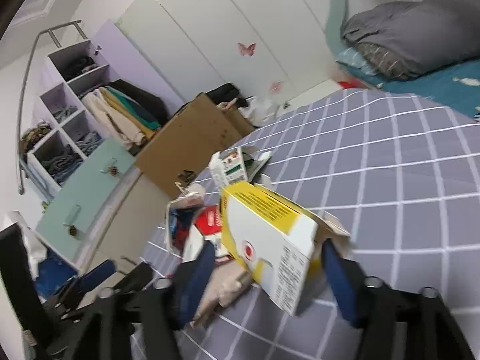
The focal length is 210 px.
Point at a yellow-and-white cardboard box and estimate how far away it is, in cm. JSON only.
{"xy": [269, 233], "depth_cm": 11.5}
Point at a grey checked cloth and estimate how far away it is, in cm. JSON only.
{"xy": [434, 202], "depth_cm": 10.6}
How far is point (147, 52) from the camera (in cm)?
108.2
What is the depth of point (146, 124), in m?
1.036
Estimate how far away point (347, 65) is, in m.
1.078
